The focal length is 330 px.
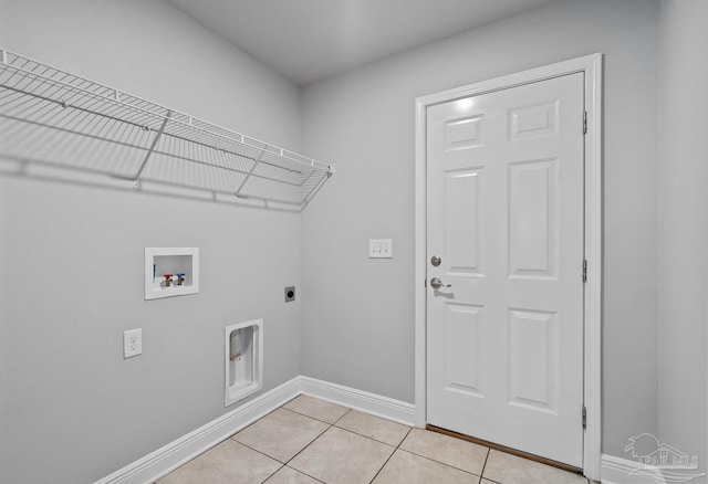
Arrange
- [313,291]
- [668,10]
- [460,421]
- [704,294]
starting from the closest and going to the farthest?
1. [704,294]
2. [668,10]
3. [460,421]
4. [313,291]

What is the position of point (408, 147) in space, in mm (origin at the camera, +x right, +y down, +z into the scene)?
(346, -597, 2072)

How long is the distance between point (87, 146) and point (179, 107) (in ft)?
1.65

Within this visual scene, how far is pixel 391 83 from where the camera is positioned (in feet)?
7.05

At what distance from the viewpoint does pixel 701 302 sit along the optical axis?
3.59ft

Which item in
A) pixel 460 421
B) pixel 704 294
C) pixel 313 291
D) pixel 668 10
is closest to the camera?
pixel 704 294

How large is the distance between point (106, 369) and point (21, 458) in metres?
0.36

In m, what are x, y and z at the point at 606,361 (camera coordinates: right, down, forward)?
(1.20, 0.57, 1.56)

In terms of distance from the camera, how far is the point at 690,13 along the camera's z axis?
118cm

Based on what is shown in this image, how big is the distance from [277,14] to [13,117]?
4.16ft

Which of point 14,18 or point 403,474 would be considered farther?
point 403,474

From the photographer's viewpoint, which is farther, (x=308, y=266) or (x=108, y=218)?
(x=308, y=266)

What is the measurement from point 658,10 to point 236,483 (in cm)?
288

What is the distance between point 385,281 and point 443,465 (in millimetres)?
1039

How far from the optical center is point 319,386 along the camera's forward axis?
7.93 feet

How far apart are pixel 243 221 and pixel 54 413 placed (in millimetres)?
1224

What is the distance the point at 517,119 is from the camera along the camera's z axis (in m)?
1.76

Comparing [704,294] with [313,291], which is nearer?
[704,294]

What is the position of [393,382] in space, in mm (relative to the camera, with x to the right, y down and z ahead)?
(254, 914, 2127)

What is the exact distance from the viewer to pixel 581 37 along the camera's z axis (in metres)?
1.61

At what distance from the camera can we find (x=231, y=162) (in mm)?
2016

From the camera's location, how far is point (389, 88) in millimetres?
2154

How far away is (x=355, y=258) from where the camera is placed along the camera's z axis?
2.29 metres
